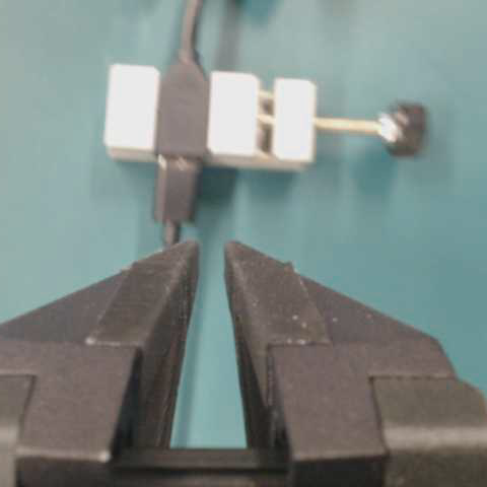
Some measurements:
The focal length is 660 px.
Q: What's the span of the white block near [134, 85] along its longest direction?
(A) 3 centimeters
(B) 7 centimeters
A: A
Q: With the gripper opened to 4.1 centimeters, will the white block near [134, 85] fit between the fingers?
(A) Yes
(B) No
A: A
